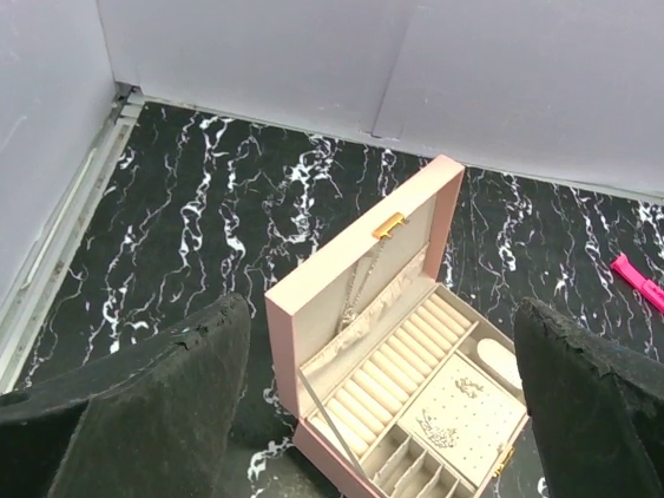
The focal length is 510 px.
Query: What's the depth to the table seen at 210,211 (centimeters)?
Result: 69.9
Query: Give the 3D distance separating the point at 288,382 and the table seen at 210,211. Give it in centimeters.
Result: 32.8
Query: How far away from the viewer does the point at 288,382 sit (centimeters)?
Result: 44.3
